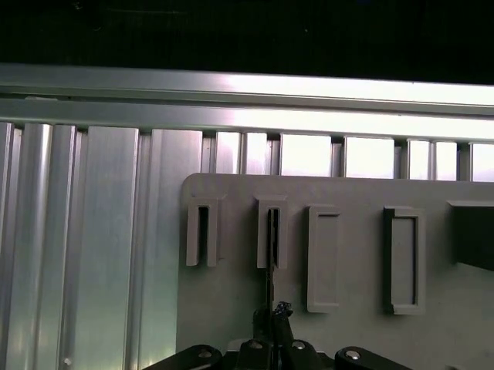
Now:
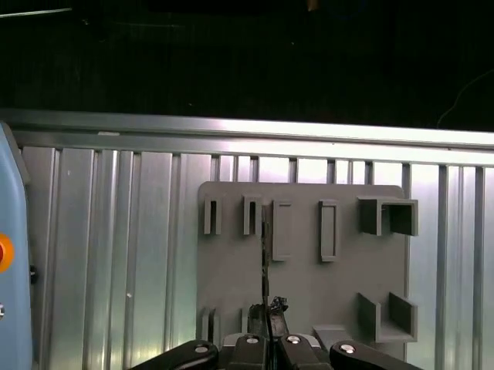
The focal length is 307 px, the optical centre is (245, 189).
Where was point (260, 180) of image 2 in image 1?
[283, 172]
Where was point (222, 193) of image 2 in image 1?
[220, 192]
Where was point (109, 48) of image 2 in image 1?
[104, 37]
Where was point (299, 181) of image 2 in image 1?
[348, 174]
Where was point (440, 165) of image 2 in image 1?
out of view
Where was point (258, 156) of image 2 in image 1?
[281, 133]
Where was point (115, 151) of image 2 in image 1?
[46, 125]
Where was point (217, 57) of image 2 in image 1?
[223, 46]
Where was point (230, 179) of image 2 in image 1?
[233, 171]
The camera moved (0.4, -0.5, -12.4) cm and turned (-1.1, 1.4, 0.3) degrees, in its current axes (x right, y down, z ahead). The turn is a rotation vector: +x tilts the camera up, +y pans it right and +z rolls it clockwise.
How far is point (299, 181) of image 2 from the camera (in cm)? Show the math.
Match in image 1: (348, 174)
Lens distortion: small
With the camera's turn undone = (348, 174) rotated by (1.1, -1.4, -0.3) degrees = (340, 168)
Parallax in x = 340 - 299 = 41 px
Pixels from centre = 340 - 245 = 95 px
Depth = (focal length * move right - pixels from centre * move ahead) / parallax = (307 * 0.4 - 95 * (-12.4)) / 41 = (122.8 - (-1178)) / 41 = 1300.8 / 41 = 31.7 cm
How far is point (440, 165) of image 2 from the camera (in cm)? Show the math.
Match in image 1: out of view, so can't triangulate
Depth ≈ 32.0 cm
